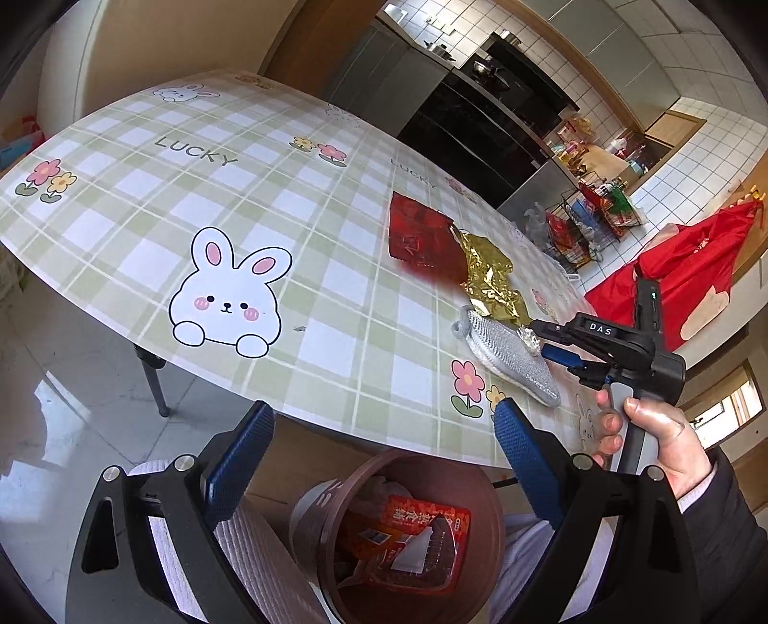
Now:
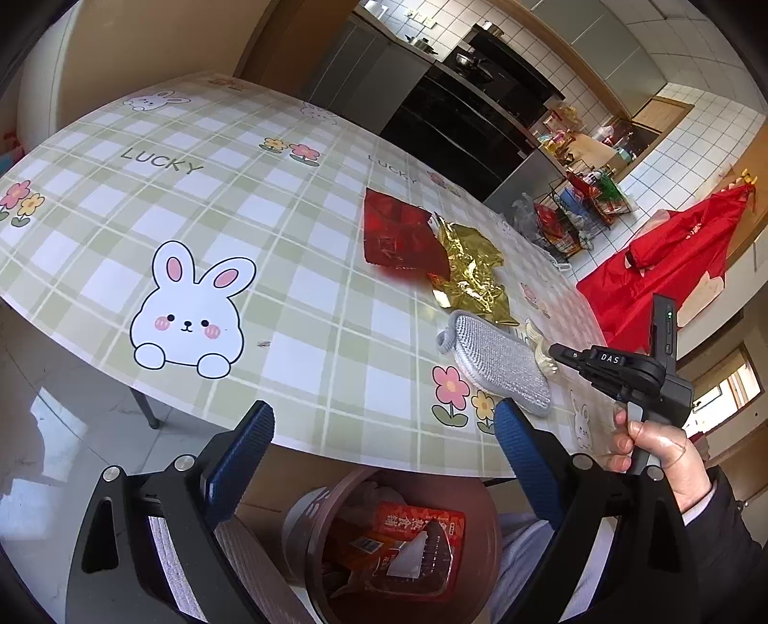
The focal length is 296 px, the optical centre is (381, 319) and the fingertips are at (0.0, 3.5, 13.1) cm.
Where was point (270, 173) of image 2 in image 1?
[301, 170]
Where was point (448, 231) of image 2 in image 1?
[464, 241]
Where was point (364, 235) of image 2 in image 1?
[389, 234]
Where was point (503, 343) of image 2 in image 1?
[516, 344]
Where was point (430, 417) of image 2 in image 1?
[449, 406]
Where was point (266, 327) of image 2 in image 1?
[302, 313]
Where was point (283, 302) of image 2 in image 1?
[318, 291]
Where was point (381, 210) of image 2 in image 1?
[406, 212]
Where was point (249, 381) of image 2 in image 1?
[285, 362]
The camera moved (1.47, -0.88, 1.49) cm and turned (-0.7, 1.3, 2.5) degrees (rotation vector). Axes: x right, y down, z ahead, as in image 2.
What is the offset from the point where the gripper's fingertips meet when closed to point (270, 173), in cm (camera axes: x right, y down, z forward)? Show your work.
Match in image 1: (301, 170)
Lens distortion: too large to triangulate
Estimated depth ≈ 26.2 cm
Right of the camera ≈ -11.5 cm
Down from the camera ≈ -15.0 cm
From the fingertips = (right, down, depth) − fingertips = (-11.5, -15.0, 26.2) − (0.0, 3.5, 13.1) = (-11.5, -18.5, 13.1) cm
Between the fingers? no
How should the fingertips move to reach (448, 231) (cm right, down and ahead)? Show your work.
Match in image 1: (464, 241)
Lens distortion: small
With the camera's turn undone = (464, 241) rotated by (0.7, -1.3, -2.5) degrees = (454, 234)
Shift in x = 454 − 448 = 6 px, too small to triangulate
Estimated depth ≈ 34.1 cm
Right of the camera ≈ 8.1 cm
Down from the camera ≈ -10.6 cm
From the fingertips = (right, down, depth) − fingertips = (8.1, -10.6, 34.1) − (0.0, 3.5, 13.1) = (8.1, -14.1, 21.0) cm
Between the fingers? no
